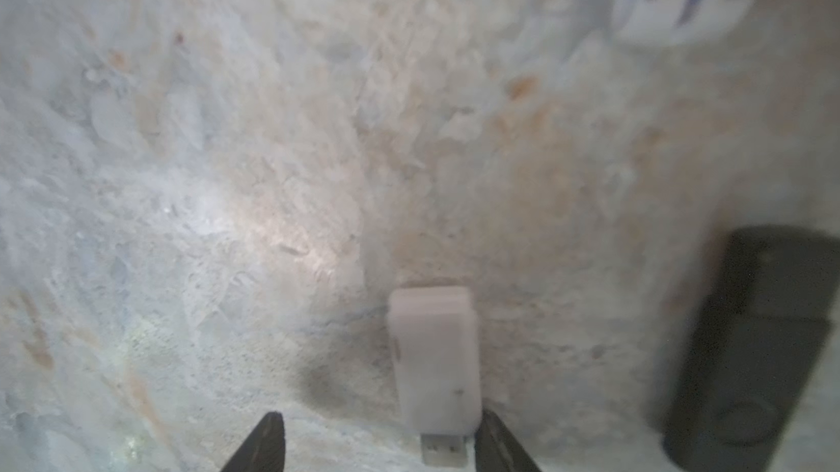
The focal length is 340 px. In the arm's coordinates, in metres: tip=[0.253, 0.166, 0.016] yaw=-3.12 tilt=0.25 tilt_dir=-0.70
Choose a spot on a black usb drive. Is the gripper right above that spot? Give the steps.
Black usb drive: at (750, 346)
Spot straight below the gripper: (384, 409)
Gap right in the picture ≈ 0.076 m
Gap up in the picture ≈ 0.036 m
Picture right, in the arm's axes = (cos(yaw), sin(yaw)) = (cos(-3.12), sin(-3.12)) = (-1.000, -0.022)
Picture up, in the arm's axes = (-sin(yaw), cos(yaw)) = (0.022, -1.000)
Move = gap right · picture right + gap up · picture up = 0.076 · (-1.000, -0.022) + 0.036 · (0.022, -1.000) = (-0.075, -0.038) m
Target = tip + move = (0.253, 0.166) + (-0.075, -0.038) = (0.178, 0.128) m
Length of the move = √((-0.075)² + (-0.038)²) = 0.084 m
Lined up (within 0.02 m)? 0.084 ≥ 0.02, so no
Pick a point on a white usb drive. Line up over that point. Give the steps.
White usb drive: at (434, 357)
Spot straight below the gripper: (384, 409)
Gap right in the picture ≈ 0.014 m
Gap up in the picture ≈ 0.025 m
Picture right, in the arm's axes = (cos(yaw), sin(yaw)) = (cos(-3.12), sin(-3.12)) = (-1.000, -0.022)
Picture up, in the arm's axes = (-sin(yaw), cos(yaw)) = (0.022, -1.000)
Move = gap right · picture right + gap up · picture up = 0.014 · (-1.000, -0.022) + 0.025 · (0.022, -1.000) = (-0.013, -0.025) m
Target = tip + move = (0.253, 0.166) + (-0.013, -0.025) = (0.240, 0.141) m
Length of the move = √((-0.013)² + (-0.025)²) = 0.028 m
Lined up before the move (within 0.02 m)? 0.028 ≥ 0.02, so no
